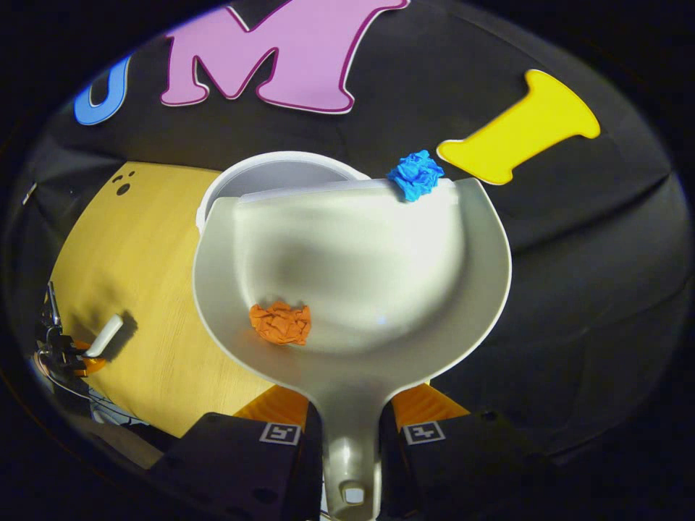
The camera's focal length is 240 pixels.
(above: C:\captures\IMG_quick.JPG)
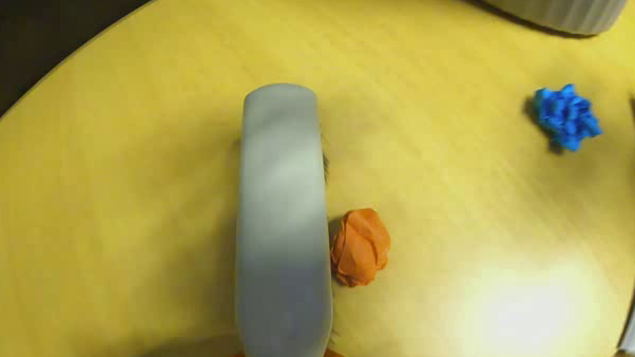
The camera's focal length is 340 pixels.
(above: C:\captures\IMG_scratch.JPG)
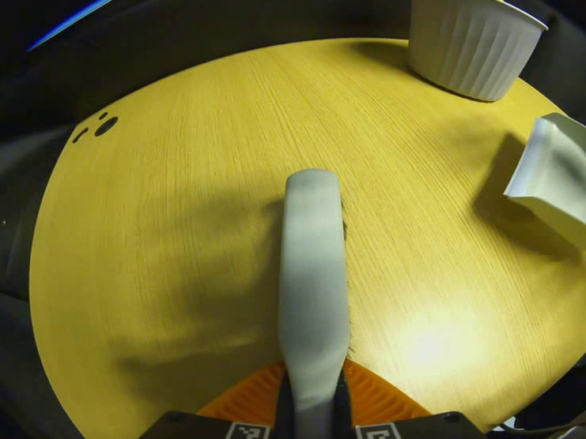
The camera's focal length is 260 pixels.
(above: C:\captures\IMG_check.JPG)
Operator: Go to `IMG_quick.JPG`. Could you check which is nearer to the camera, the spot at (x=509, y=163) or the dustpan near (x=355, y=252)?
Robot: dustpan near (x=355, y=252)
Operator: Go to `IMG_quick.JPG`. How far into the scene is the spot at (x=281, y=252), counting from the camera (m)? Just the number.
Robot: 0.176
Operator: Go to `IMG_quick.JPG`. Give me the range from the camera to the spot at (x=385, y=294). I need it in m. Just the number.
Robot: 0.161
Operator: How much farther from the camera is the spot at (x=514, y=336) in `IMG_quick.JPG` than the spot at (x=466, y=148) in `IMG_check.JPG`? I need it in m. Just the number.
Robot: 0.295
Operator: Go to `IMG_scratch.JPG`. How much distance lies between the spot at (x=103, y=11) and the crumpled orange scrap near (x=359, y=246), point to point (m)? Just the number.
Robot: 0.340
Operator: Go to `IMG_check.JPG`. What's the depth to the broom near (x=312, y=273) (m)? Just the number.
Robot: 0.123
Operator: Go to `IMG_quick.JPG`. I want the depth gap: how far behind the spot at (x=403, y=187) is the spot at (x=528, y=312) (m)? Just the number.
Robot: 0.329
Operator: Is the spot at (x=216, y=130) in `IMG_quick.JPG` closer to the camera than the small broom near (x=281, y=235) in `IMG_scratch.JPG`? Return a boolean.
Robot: False
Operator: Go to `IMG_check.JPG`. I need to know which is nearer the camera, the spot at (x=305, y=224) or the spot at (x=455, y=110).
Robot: spot at (x=305, y=224)
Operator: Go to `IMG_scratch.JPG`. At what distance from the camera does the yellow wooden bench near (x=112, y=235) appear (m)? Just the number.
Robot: 0.193
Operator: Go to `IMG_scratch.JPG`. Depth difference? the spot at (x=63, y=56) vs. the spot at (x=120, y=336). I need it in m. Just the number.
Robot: 0.104
